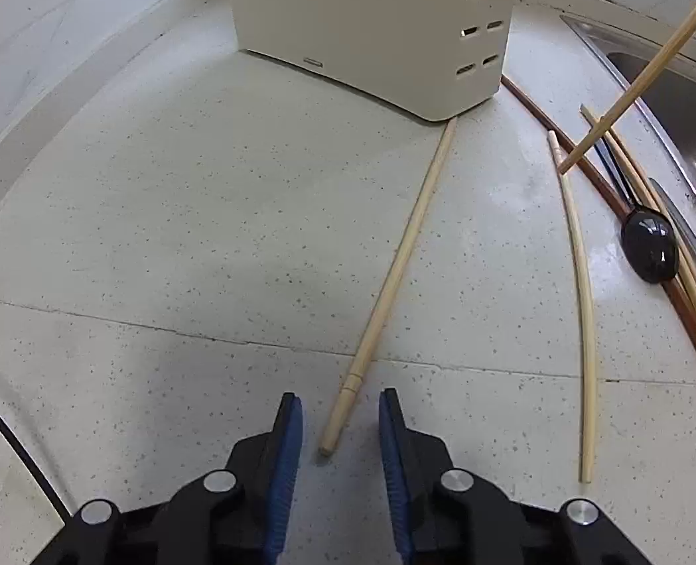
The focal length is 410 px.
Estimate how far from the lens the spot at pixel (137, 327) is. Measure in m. The spot at pixel (137, 327) sits about 0.150 m away.
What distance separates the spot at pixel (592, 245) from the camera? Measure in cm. Roughly 16.8 cm from the viewpoint.
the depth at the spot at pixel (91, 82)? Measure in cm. 28.3 cm.
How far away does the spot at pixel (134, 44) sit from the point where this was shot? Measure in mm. Around 328 mm.
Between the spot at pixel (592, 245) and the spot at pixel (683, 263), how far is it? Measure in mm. Close to 56 mm.
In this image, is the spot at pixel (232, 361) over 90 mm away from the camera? Yes
